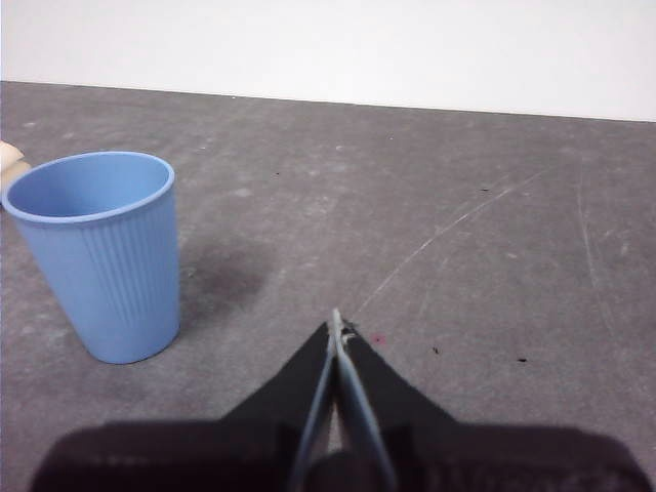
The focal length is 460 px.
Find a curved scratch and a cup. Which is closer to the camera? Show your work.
Curved scratch: at (463, 217), depth ≈ 43.2 cm
Cup: at (97, 257), depth ≈ 22.1 cm
Depths: 22.1 < 43.2
Answer: cup
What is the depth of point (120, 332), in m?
0.26
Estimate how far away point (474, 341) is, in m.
0.30
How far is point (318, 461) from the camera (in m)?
0.10
